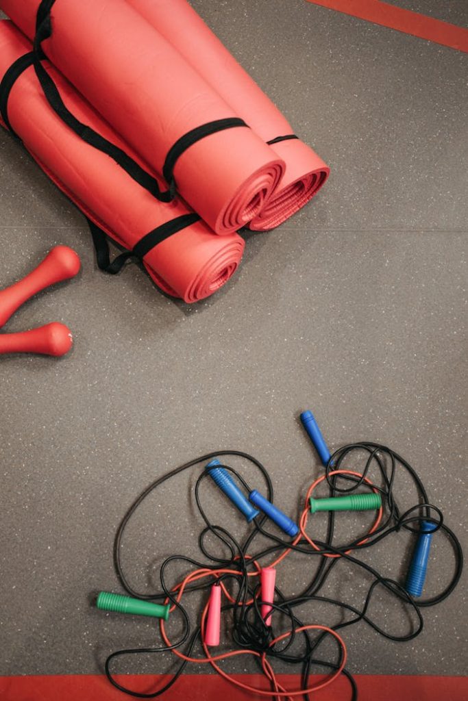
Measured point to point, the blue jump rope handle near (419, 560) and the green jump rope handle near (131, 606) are 0.5 m apart.
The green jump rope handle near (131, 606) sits 1.4 m from the camera.
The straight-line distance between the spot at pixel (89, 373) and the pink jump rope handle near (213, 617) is 0.5 m.
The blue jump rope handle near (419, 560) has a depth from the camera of 1.5 m.
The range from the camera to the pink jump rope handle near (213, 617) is 1.5 m.
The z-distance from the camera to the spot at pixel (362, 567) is 1.5 m.
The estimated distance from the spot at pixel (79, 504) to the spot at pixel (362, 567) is 0.5 m.
